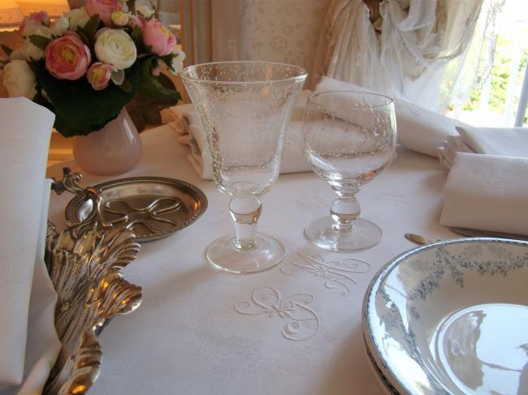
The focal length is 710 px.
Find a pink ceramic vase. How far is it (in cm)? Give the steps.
Position in the image: (110, 148)
Endpoints: (77, 163), (138, 133)
Size in the image = √((138 − 77)² + (163 − 133)²) = 68 px
Actual size ≈ 7.7 cm
Depth = focal length × actual size / size in the image = 710 × 7.7 / 68 = 80.4 cm
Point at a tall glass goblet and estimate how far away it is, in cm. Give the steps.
Position in the image: (244, 148)
Endpoints: (243, 62), (246, 271)
Size in the image = √((246 − 243)² + (271 − 62)²) = 209 px
Actual size ≈ 18.8 cm
Depth = focal length × actual size / size in the image = 710 × 18.8 / 209 = 63.9 cm
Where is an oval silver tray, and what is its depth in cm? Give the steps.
Position in the image: (144, 206)
Endpoints: (67, 206), (206, 204)
Size in the image = √((206 − 67)² + (206 − 204)²) = 139 px
Actual size ≈ 14.3 cm
Depth = focal length × actual size / size in the image = 710 × 14.3 / 139 = 73.0 cm
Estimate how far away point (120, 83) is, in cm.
75.5
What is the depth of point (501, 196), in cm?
68.1
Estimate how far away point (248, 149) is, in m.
0.639
